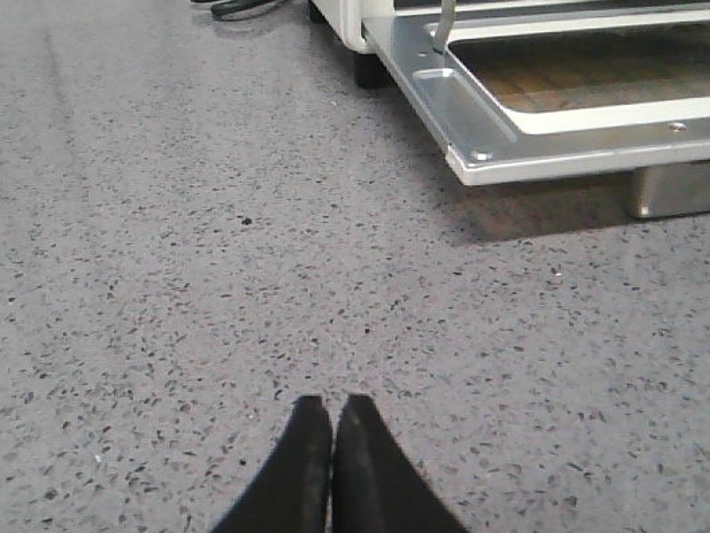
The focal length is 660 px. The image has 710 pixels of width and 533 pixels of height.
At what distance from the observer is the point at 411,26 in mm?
334

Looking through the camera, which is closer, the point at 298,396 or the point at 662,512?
the point at 662,512

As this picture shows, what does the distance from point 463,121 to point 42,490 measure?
0.602 ft

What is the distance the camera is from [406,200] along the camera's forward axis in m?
0.27

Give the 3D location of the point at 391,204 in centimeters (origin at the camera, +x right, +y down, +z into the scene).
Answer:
(1.5, -2.5, 27.0)

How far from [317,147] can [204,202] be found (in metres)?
0.07

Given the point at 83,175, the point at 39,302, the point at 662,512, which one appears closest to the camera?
the point at 662,512

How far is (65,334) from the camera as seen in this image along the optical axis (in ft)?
0.68

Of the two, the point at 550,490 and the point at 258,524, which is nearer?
the point at 258,524

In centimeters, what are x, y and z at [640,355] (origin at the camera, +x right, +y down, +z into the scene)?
(8.3, 2.6, 19.8)

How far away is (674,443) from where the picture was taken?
17.2 cm

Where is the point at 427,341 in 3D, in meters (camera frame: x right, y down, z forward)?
(0.022, 0.023, 0.203)

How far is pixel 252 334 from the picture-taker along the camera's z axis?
8.10 inches

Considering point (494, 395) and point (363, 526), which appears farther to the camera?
point (494, 395)

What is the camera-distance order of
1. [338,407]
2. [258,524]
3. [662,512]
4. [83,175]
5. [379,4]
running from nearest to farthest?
[258,524] < [338,407] < [662,512] < [83,175] < [379,4]

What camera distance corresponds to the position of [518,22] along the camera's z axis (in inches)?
13.59

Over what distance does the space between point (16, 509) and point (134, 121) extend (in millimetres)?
232

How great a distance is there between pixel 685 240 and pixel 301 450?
204mm

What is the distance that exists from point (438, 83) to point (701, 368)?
0.15m

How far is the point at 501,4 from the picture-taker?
1.185 feet

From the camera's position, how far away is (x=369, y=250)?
24.3 cm

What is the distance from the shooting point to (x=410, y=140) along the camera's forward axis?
1.049ft

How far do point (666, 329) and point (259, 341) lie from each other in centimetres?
12.4
